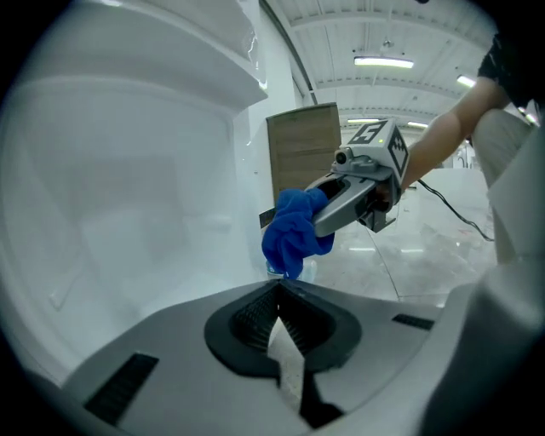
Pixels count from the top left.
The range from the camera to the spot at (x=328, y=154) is 70.8 centimeters.
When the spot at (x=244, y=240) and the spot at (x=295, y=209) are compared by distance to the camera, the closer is the spot at (x=295, y=209).
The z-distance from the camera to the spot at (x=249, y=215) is 18.3 centimeters.
